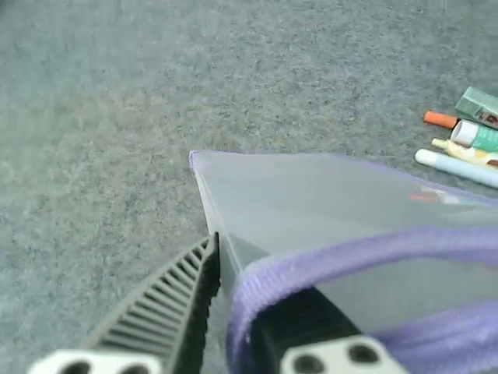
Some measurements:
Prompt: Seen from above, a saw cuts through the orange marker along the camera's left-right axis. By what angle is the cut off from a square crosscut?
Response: 69°.

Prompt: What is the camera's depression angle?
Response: 60°.

